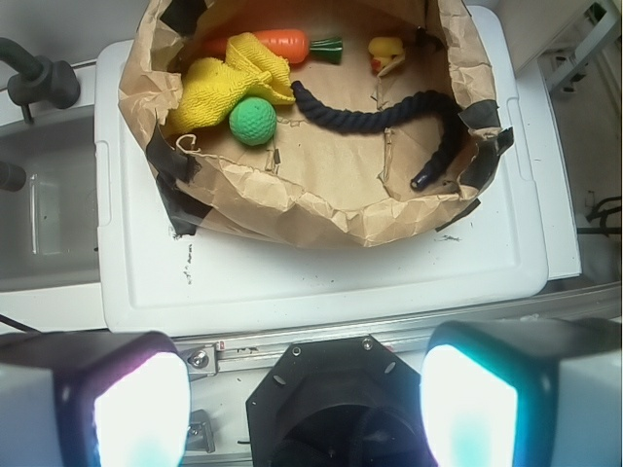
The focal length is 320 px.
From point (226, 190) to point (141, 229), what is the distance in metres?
0.153

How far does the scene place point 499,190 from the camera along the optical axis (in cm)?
29.5

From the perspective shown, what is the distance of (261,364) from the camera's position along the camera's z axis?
285 mm

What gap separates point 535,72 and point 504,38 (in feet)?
0.155

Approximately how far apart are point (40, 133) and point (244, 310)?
0.293 meters

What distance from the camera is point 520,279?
0.941 ft

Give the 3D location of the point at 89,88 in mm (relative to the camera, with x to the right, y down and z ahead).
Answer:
(-219, -159, 323)

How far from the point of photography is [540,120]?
11.69 inches

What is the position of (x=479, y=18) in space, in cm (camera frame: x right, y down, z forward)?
(18.8, -22.5, 30.5)

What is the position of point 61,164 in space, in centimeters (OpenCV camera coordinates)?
(-24.7, -7.7, 32.3)

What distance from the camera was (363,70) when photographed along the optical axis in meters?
0.303

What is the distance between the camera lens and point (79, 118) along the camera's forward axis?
32.2cm

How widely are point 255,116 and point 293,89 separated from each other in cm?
5.6

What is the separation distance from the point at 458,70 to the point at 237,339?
0.271m

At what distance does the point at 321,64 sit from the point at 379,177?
0.123 meters

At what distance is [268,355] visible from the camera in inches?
11.27

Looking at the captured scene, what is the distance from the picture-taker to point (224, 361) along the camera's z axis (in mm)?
287

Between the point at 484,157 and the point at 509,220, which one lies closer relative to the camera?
the point at 484,157

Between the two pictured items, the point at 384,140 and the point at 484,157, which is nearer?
the point at 484,157

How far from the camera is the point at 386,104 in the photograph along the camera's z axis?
11.72 inches
